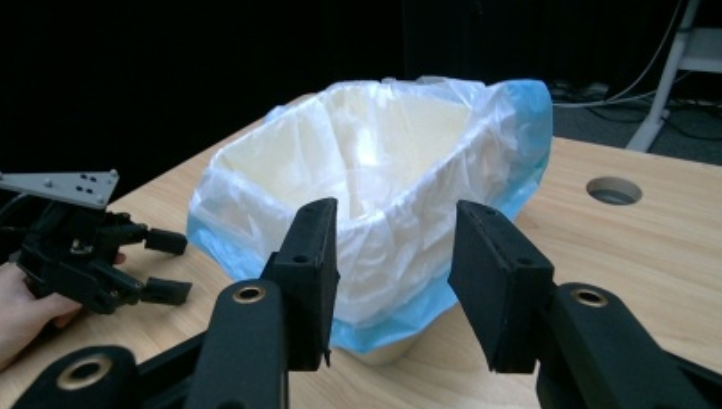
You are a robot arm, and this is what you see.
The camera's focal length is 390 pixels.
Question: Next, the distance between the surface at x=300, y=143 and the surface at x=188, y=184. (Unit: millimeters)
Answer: It's about 293 mm.

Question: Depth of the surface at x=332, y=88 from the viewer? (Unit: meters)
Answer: Around 0.349 m.

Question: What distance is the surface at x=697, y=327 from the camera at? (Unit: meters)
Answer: That's 0.270 m.

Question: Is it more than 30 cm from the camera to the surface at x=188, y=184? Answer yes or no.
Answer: yes

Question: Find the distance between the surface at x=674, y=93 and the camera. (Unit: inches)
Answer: The camera is 69.3 in from the surface at x=674, y=93.

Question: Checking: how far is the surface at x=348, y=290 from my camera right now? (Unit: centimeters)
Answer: 19.5 cm or so.

